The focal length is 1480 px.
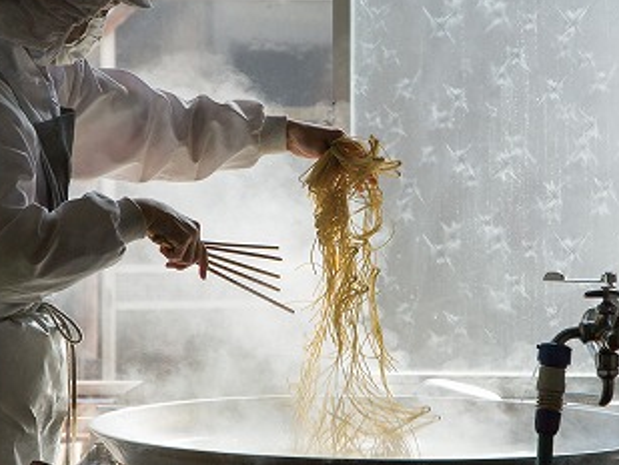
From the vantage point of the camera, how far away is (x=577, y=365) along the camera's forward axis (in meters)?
4.12

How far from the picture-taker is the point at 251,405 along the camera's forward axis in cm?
296

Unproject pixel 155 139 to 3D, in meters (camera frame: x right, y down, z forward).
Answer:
(-0.30, -0.18, 2.85)

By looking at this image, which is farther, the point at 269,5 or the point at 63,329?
the point at 269,5

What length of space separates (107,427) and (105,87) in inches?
26.3

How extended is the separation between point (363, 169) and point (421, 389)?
133 cm

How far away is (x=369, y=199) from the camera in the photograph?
2889 millimetres

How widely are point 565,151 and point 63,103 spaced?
1710mm

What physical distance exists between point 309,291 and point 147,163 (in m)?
1.20

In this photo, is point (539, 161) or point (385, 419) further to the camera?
point (539, 161)

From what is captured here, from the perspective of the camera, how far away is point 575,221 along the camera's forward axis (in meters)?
4.04

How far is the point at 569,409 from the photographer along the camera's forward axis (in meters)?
2.81

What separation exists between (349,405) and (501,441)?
31 cm

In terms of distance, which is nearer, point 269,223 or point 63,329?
point 63,329

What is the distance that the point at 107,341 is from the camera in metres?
4.13

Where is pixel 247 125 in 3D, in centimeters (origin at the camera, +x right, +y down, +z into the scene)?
(-12, -21, 285)

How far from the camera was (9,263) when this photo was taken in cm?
225

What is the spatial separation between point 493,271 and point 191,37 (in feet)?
3.47

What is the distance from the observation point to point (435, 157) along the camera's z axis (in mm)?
4045

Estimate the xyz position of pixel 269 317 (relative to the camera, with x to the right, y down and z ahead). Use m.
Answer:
(-0.11, 0.24, 4.10)

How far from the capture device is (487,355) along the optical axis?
409 cm
